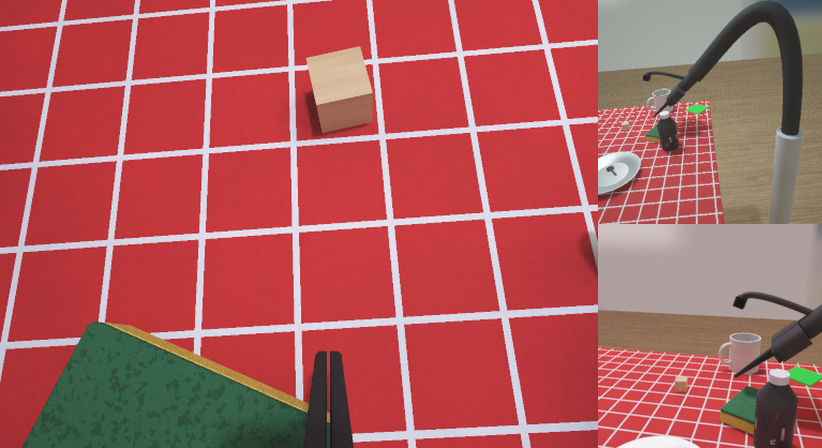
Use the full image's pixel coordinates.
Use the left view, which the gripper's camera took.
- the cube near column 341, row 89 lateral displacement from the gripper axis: right: 0.3 inches
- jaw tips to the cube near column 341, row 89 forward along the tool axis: 4.0 inches
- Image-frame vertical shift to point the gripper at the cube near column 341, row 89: up
